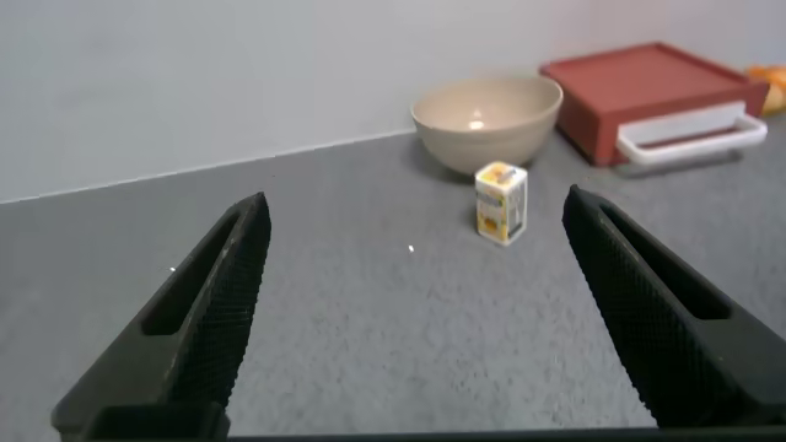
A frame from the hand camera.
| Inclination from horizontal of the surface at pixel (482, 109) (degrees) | 53 |
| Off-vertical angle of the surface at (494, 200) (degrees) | 1 |
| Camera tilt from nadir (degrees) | 54 |
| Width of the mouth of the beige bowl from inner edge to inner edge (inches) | 7.4 |
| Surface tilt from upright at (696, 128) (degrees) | 2 |
